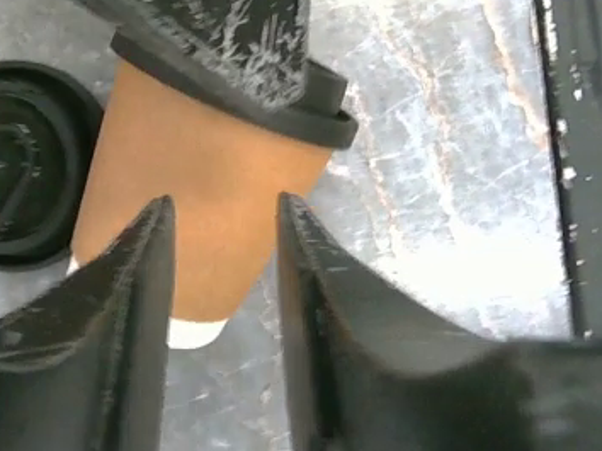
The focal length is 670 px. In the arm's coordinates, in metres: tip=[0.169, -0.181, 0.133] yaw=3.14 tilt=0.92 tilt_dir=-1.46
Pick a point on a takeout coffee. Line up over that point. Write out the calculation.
Takeout coffee: pixel (210, 177)
Going straight down, the gripper lands at: (251, 195)
Error right in the image ≈ -0.012 m
Error up in the image ≈ 0.006 m
Image right, in the arm's axes = (cos(yaw), sin(yaw)) = (cos(3.14), sin(3.14)) = (-1.000, 0.002)
Image up, in the arm's axes = (-sin(yaw), cos(yaw)) = (-0.002, -1.000)
Move = error right · image right + error up · image up = -0.012 · (-1.000, 0.002) + 0.006 · (-0.002, -1.000) = (0.012, -0.006) m
New position = tip + move = (0.169, -0.181) + (0.012, -0.006) = (0.181, -0.187) m
Length of the move = √(0.012² + (-0.006)²) = 0.013 m
Already lined up (within 0.02 m)? 0.013 < 0.02, so yes
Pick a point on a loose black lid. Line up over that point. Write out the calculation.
Loose black lid: pixel (5, 162)
Going straight down, the gripper lands at: (251, 195)
Error right in the image ≈ -0.108 m
Error up in the image ≈ 0.010 m
Image right, in the arm's axes = (cos(yaw), sin(yaw)) = (cos(3.14), sin(3.14)) = (-1.000, 0.002)
Image up, in the arm's axes = (-sin(yaw), cos(yaw)) = (-0.002, -1.000)
Move = error right · image right + error up · image up = -0.108 · (-1.000, 0.002) + 0.010 · (-0.002, -1.000) = (0.108, -0.010) m
New position = tip + move = (0.169, -0.181) + (0.108, -0.010) = (0.277, -0.191) m
Length of the move = √(0.108² + (-0.010)²) = 0.108 m
Already lined up (within 0.02 m)? 0.108 ≥ 0.02, so no
